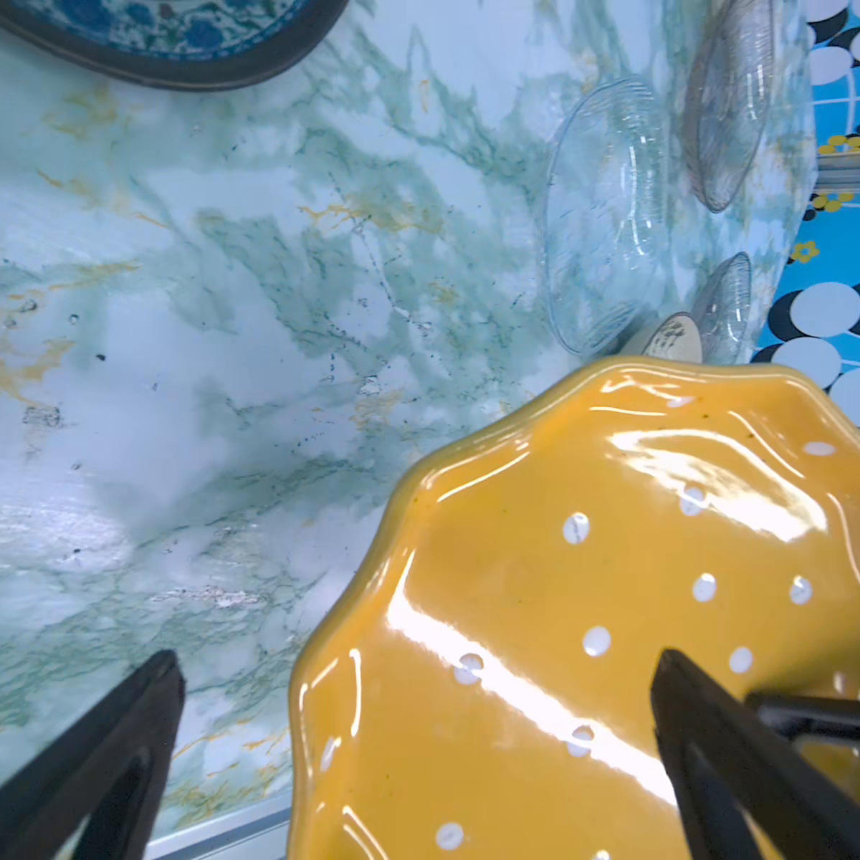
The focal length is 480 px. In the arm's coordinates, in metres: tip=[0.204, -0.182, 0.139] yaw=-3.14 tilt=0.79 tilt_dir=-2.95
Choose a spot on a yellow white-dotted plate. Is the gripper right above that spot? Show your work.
Yellow white-dotted plate: pixel (679, 506)
Going straight down, the gripper lands at: (173, 469)
Offset right in the image ≈ 0.086 m
Offset up in the image ≈ 0.009 m, after correcting for the viewing angle (in raw pixels, the point is below the landing spot)
Image right, in the arm's axes = (cos(yaw), sin(yaw)) = (cos(-3.14), sin(-3.14)) = (-1.000, -0.002)
Image up, in the arm's axes = (-sin(yaw), cos(yaw)) = (0.002, -1.000)
Move = offset right × image right + offset up × image up = 0.086 × (-1.000, -0.002) + 0.009 × (0.002, -1.000) = (-0.086, -0.009) m
New position = tip + move = (0.204, -0.182) + (-0.086, -0.009) = (0.118, -0.191) m
Length of the move = √((-0.086)² + (-0.009)²) = 0.086 m
Lined up (within 0.02 m)? 0.086 ≥ 0.02, so no
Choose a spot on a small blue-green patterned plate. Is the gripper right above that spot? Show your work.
Small blue-green patterned plate: pixel (158, 43)
Going straight down, the gripper lands at: (173, 469)
Offset right in the image ≈ 0.011 m, after correcting for the viewing angle (in raw pixels, the point is left of the landing spot)
Offset up in the image ≈ 0.125 m
Image right, in the arm's axes = (cos(yaw), sin(yaw)) = (cos(-3.14), sin(-3.14)) = (-1.000, -0.002)
Image up, in the arm's axes = (-sin(yaw), cos(yaw)) = (0.002, -1.000)
Move = offset right × image right + offset up × image up = 0.011 × (-1.000, -0.002) + 0.125 × (0.002, -1.000) = (-0.011, -0.125) m
New position = tip + move = (0.204, -0.182) + (-0.011, -0.125) = (0.193, -0.307) m
Length of the move = √((-0.011)² + (-0.125)²) = 0.125 m
Lined up (within 0.02 m)? 0.125 ≥ 0.02, so no
